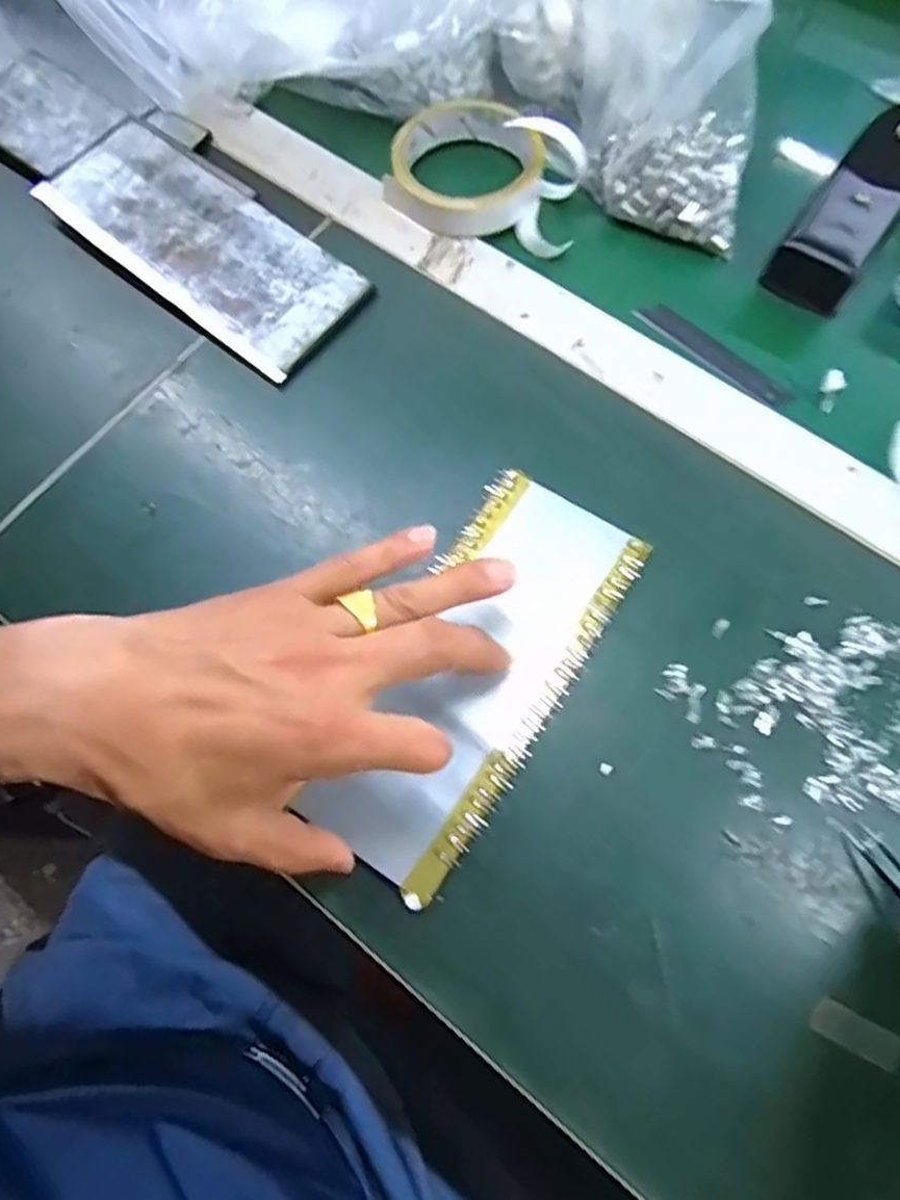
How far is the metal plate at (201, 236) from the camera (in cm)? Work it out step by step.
Opposite edges: (84, 153), (325, 336)
Actual span ≈ 18.1 cm
Span in pixels = √((325 − 84)² + (336 − 153)²) = 303 px
Focal length ≈ 730 px
Distance from the camera = focal length × actual span / span in pixels = 730 × 18.1 / 303 = 43.6 cm
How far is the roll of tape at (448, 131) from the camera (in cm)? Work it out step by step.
Opposite edges: (386, 175), (543, 174)
Actual span ≈ 9.5 cm
Span in pixels = √((543 − 386)² + (175 − 174)²) = 157 px
Distance from the camera = focal length × actual span / span in pixels = 730 × 9.5 / 157 = 44.2 cm
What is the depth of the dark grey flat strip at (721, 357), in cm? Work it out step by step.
Opposite edges: (643, 307), (783, 405)
Actual span ≈ 9.8 cm
Span in pixels = √((783 − 643)² + (405 − 307)²) = 171 px
Distance from the camera = focal length × actual span / span in pixels = 730 × 9.8 / 171 = 41.8 cm
